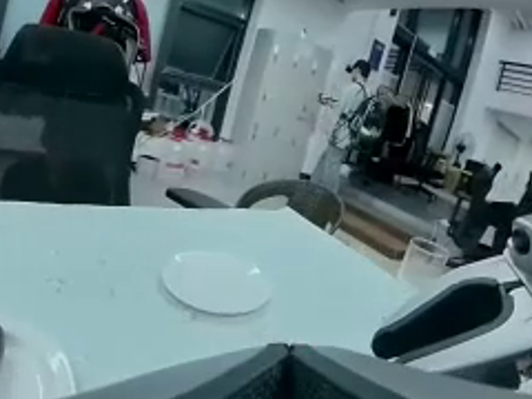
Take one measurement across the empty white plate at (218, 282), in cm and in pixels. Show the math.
Actual size ≈ 15.0 cm
Opposite edges: (162, 283), (269, 283)
Size in the image = 269 − 162 = 107 px
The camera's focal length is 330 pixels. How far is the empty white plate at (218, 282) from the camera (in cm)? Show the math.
Distance = focal length × actual size / size in the image = 330 × 15.0 / 107 = 46.3 cm
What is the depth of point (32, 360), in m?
0.23
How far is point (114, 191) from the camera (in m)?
0.96
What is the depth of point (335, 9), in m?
4.22
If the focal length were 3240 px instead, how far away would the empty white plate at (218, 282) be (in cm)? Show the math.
Distance = focal length × actual size / size in the image = 3240 × 15.0 / 107 = 454.2 cm
